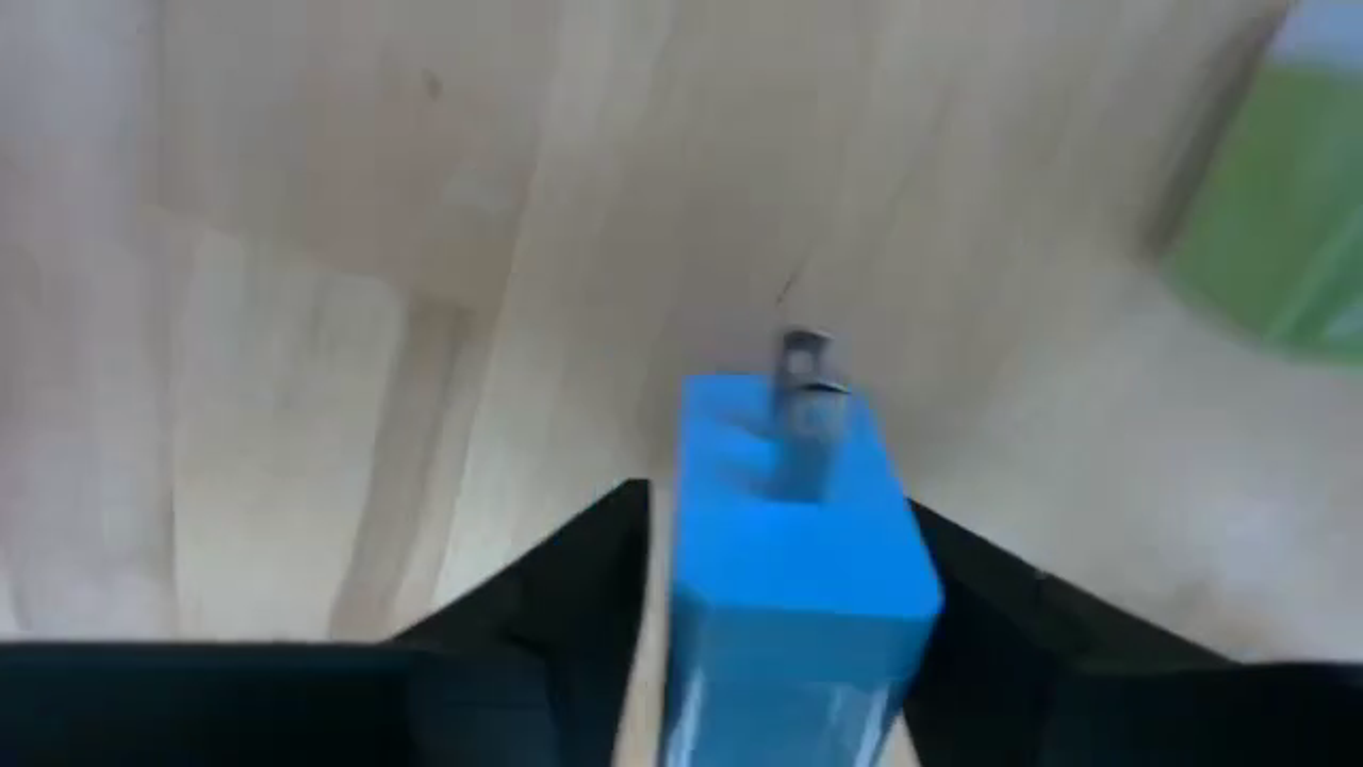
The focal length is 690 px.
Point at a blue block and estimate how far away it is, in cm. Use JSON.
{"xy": [806, 589], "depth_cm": 6.6}
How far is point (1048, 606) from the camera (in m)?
0.066
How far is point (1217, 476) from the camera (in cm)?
11.4
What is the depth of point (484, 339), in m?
0.103
